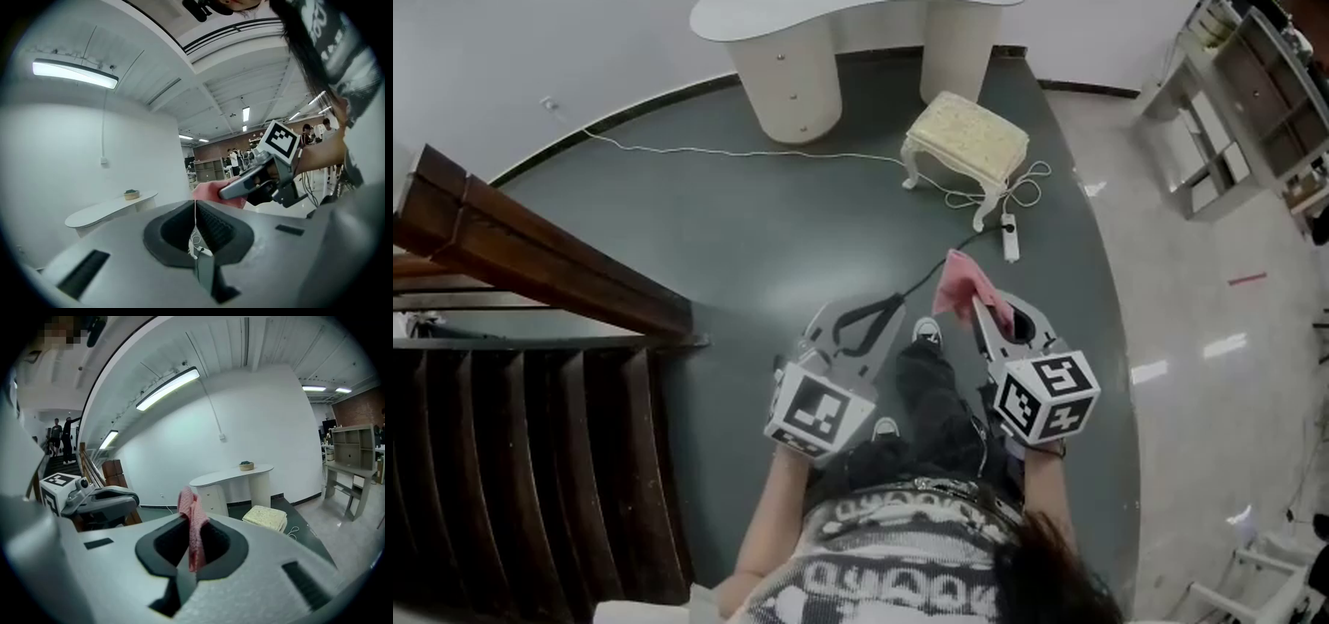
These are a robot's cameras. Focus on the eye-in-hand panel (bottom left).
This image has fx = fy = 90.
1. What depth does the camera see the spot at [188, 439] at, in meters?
I'd say 1.754 meters.
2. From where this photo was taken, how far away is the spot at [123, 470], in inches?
About 112.2 inches from the camera.
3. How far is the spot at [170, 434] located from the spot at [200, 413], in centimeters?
My estimate is 74.5 centimeters.
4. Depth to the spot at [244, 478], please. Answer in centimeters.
Depth: 150.9 centimeters.
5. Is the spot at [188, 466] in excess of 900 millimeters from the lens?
yes
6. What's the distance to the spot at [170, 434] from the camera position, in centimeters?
It's about 187.5 centimeters away.
